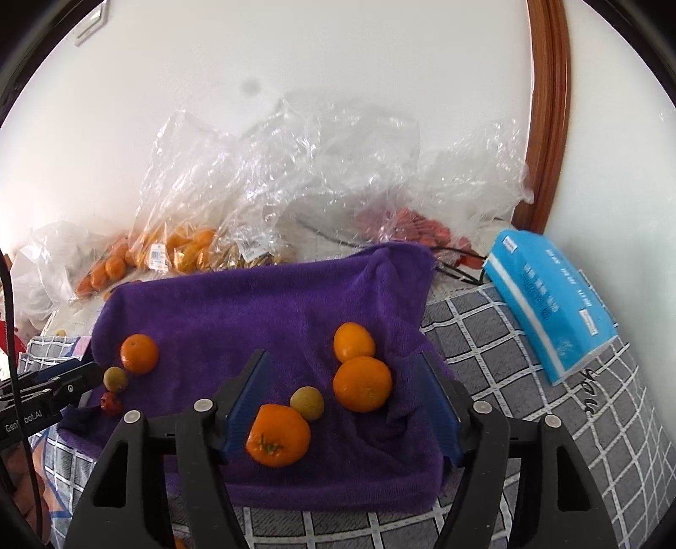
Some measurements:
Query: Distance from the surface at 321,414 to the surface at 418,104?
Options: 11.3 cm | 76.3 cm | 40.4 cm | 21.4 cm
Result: 40.4 cm
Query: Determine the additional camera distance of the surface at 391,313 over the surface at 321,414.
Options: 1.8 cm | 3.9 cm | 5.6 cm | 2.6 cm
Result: 3.9 cm
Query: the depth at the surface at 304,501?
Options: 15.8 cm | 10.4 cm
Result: 10.4 cm
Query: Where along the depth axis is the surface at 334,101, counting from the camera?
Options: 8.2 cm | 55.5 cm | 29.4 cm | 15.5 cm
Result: 29.4 cm
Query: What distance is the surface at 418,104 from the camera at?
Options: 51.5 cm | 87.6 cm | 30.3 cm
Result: 30.3 cm
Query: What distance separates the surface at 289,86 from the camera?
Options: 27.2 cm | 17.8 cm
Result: 27.2 cm
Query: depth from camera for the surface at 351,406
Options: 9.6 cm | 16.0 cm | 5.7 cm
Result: 16.0 cm
